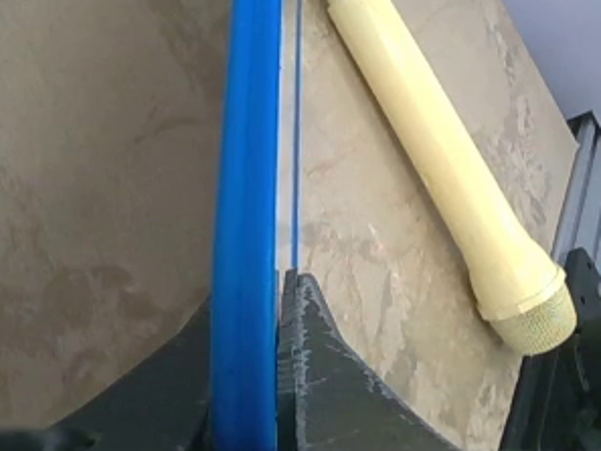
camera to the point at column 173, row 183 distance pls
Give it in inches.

11.0

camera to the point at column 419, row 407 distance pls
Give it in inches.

14.2

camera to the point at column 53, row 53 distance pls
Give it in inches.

10.1

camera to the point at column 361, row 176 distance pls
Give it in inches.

15.0

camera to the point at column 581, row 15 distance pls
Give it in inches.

25.7

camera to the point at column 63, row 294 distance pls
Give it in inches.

9.2

